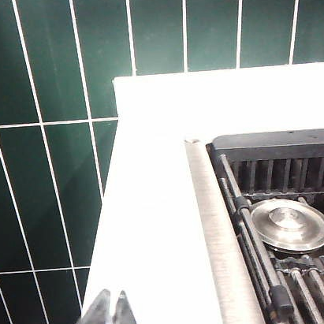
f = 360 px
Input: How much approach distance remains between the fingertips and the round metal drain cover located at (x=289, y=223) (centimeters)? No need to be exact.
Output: ~23 cm.
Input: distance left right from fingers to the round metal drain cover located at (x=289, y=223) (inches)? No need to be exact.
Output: Right: 6 in.
